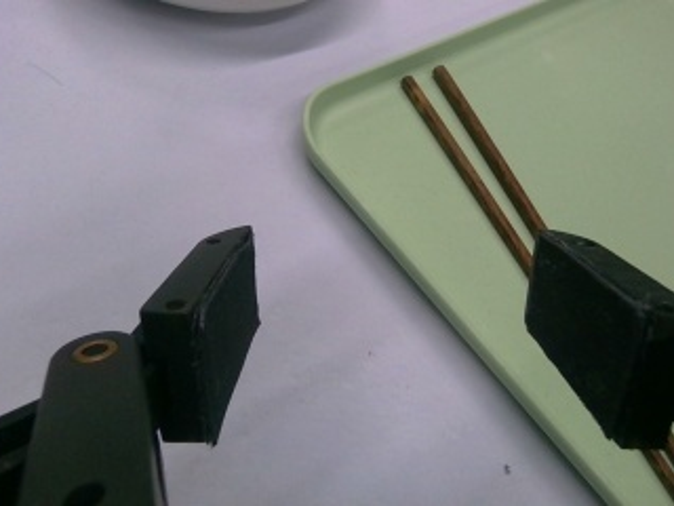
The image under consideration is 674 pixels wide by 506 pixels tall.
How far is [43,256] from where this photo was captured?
16.7 cm

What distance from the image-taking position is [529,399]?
0.166 m

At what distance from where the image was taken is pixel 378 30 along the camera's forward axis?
268 mm

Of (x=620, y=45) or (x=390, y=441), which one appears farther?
(x=620, y=45)

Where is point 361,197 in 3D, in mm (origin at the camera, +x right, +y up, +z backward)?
(11, 25, -202)

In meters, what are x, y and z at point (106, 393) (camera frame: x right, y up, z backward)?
(-0.031, -0.019, -0.062)

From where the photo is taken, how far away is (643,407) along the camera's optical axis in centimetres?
7.2

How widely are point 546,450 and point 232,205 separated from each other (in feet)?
0.503

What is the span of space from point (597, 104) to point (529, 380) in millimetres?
190

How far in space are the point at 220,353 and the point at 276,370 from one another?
86mm

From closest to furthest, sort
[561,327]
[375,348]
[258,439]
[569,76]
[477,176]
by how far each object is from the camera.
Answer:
[561,327], [258,439], [375,348], [477,176], [569,76]

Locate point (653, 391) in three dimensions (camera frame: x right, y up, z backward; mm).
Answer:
(51, -22, -71)

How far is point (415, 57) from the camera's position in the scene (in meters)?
0.247

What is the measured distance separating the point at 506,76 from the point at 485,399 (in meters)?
0.191

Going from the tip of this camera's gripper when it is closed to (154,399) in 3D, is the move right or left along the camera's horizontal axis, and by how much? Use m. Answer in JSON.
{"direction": "left", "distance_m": 0.040}

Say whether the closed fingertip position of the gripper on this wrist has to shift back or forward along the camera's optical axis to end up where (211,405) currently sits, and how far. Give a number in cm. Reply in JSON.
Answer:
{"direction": "back", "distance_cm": 3.7}

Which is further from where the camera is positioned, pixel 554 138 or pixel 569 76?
pixel 569 76

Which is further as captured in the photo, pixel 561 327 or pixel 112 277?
pixel 112 277

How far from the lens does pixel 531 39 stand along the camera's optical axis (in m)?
0.292

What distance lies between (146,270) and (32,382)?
0.050 meters

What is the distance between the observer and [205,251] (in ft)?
0.297

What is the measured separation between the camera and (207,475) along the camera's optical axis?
14.3 cm

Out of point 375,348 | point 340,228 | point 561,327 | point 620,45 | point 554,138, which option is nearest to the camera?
point 561,327

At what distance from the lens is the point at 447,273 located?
192 millimetres

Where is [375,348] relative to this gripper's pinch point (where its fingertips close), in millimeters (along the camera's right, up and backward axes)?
(2, -34, -61)

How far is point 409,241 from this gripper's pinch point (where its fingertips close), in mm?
86
